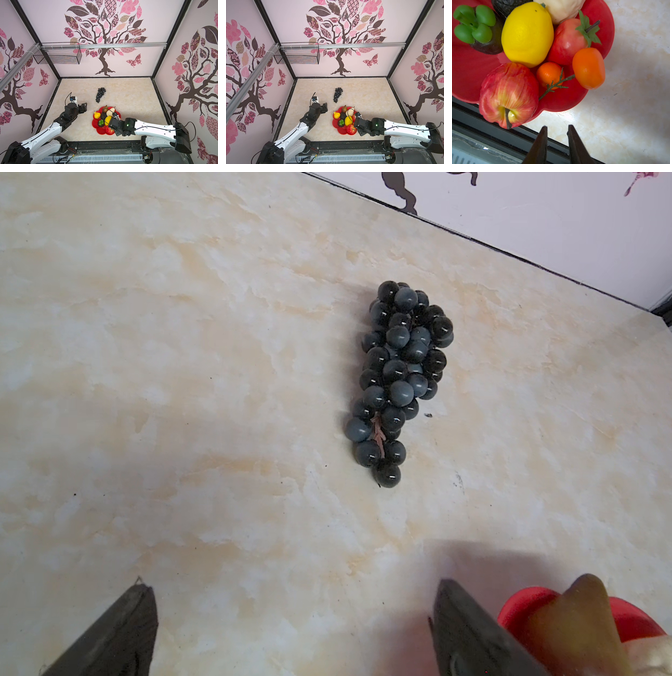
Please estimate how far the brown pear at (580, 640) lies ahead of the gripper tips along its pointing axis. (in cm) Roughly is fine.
~5 cm
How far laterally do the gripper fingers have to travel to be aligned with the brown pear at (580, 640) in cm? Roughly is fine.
right by 15 cm
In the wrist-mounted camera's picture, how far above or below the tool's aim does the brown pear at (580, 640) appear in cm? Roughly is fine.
down by 10 cm
